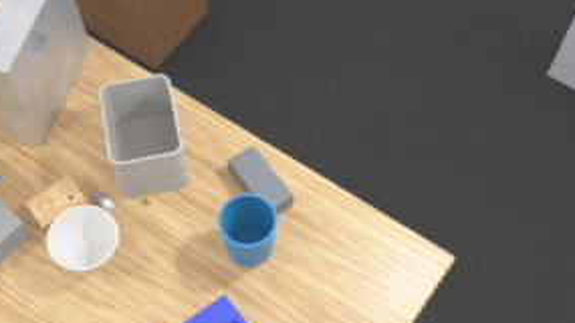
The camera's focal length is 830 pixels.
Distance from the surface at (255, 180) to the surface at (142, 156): 18.4 cm
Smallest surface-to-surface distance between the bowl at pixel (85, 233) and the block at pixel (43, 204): 1.8 cm
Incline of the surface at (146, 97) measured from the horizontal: 90°
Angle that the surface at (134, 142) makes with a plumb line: 90°
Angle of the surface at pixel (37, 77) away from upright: 0°
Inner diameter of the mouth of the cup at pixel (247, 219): 7.3 cm
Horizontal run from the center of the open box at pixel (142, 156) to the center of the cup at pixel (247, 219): 21.5 cm
